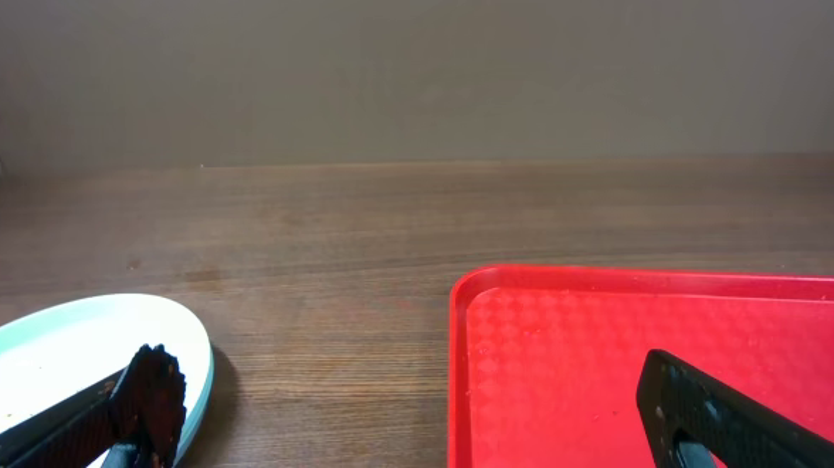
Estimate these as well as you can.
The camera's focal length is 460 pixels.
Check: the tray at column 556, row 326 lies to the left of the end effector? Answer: nope
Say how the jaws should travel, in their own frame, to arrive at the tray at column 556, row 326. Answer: right 10.8 centimetres, down 15.3 centimetres and forward 19.9 centimetres
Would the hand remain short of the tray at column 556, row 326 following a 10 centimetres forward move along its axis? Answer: yep
